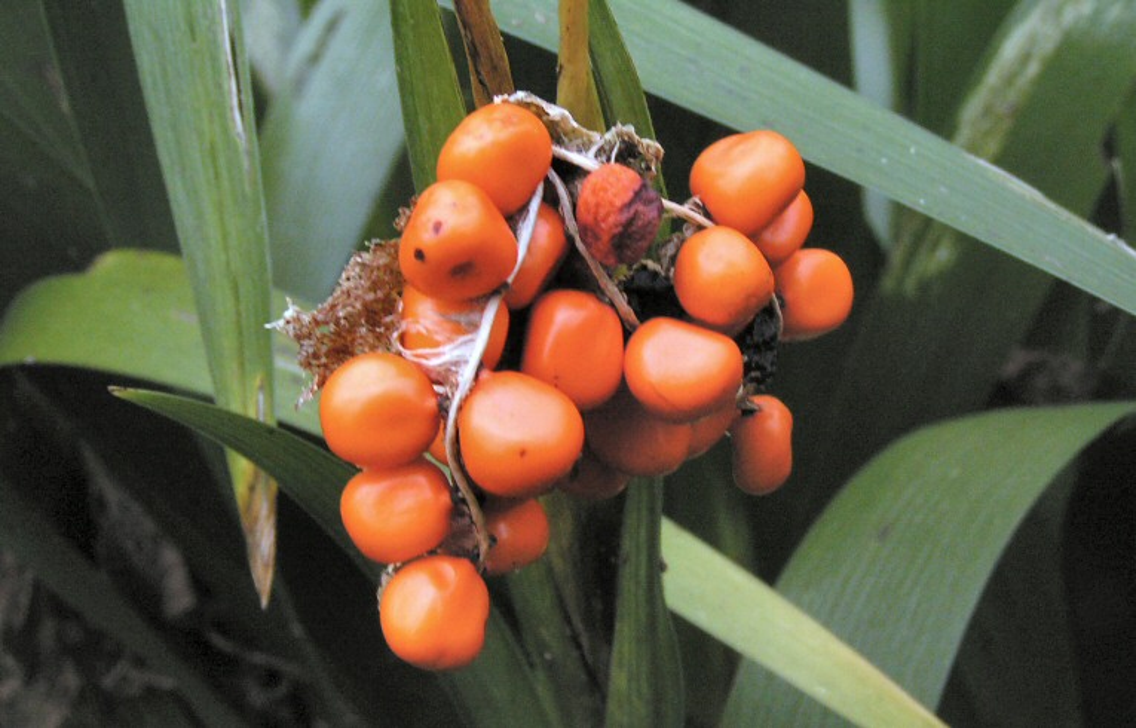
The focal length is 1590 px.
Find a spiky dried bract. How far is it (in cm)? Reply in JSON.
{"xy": [349, 315], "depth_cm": 12.3}
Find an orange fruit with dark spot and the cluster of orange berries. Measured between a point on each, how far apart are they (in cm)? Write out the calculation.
Orange fruit with dark spot: pixel (518, 434), depth ≈ 11.0 cm
Cluster of orange berries: pixel (562, 357), depth ≈ 11.5 cm
Offset across the image ≈ 0.6 cm
Depth offset = 11.5 − 11.0 = 0.5 cm
Distance = √(offset across the image² + depth offset²) = √(0.6² + 0.5²) = 0.8 cm
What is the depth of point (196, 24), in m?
0.153
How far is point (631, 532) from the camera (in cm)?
14.5
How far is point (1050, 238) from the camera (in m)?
0.158
